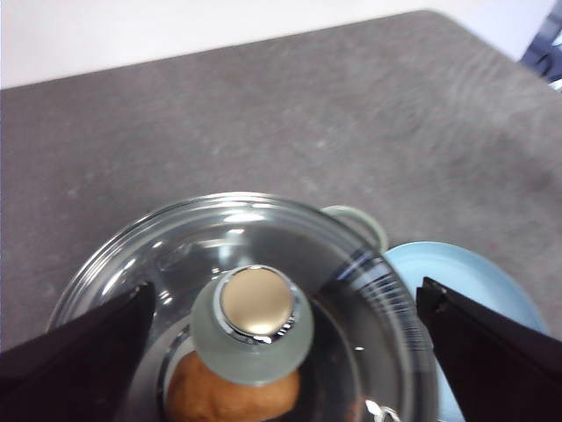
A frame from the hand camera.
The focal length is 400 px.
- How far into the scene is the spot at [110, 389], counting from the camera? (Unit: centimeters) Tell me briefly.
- Its depth is about 10.4 centimetres.
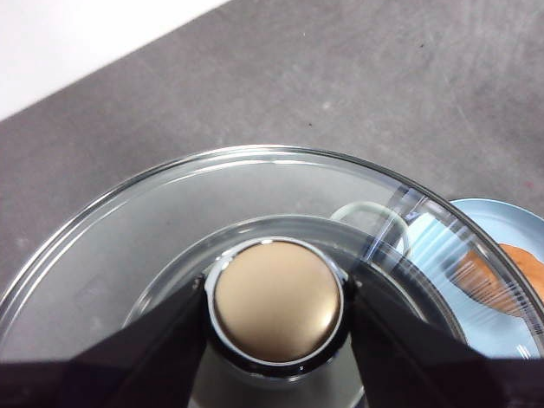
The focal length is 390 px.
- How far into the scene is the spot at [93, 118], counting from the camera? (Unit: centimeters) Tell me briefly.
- Its depth is about 55.8 centimetres.
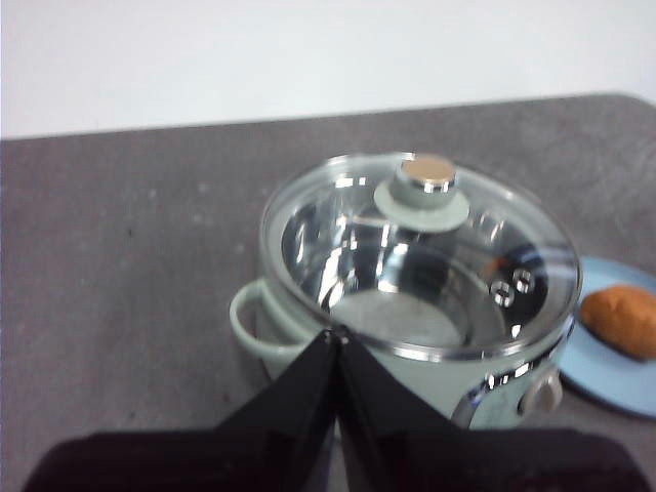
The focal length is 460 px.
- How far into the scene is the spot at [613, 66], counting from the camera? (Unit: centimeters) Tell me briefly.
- Its depth is about 104.5 centimetres.
